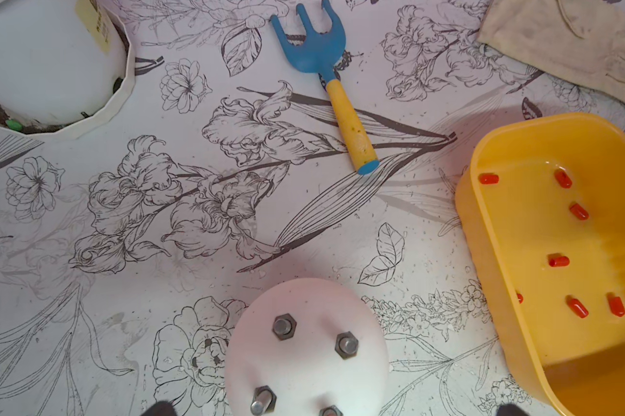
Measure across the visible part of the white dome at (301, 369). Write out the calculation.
True size ≈ 10.6 cm
Edges: (225, 356), (386, 385)
Size in the image = √((386 - 225)² + (385 - 356)²) = 164 px
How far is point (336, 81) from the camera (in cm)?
35.0
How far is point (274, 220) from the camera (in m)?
0.330
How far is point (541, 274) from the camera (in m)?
0.328
